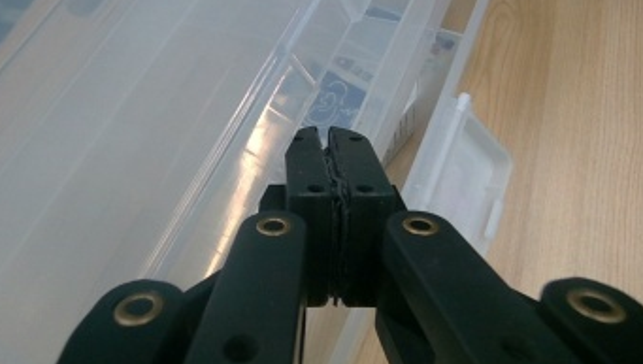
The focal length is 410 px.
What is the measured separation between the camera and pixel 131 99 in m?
0.228

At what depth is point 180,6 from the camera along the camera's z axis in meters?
0.252

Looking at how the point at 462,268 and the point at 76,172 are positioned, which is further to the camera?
the point at 76,172

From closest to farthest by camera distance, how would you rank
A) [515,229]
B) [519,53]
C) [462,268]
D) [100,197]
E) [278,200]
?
1. [462,268]
2. [278,200]
3. [100,197]
4. [515,229]
5. [519,53]

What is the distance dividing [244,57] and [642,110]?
246 mm

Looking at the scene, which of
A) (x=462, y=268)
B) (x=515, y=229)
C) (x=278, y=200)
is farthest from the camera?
(x=515, y=229)

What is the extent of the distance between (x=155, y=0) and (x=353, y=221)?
0.235 m

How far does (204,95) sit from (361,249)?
18.4cm

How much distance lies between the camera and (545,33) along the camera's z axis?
0.295 m

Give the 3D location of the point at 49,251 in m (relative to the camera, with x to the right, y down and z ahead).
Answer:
(-0.139, 0.036, 0.200)

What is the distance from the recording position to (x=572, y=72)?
279mm

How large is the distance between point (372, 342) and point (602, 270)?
128 mm

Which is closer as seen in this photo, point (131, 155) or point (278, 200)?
point (278, 200)

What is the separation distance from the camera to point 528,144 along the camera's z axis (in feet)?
0.864

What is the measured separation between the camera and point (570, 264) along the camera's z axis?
23.0cm

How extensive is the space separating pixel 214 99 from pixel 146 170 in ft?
0.188

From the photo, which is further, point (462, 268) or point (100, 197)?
point (100, 197)

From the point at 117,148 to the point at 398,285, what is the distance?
196 millimetres

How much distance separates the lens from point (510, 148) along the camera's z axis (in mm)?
264

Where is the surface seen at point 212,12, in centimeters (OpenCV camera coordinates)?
(-7.0, -10.8, 25.5)

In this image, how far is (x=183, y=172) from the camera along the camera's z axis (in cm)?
22.3

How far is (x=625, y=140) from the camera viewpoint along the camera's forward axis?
0.834 ft

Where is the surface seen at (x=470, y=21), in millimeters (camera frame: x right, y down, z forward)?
(111, -121, 311)
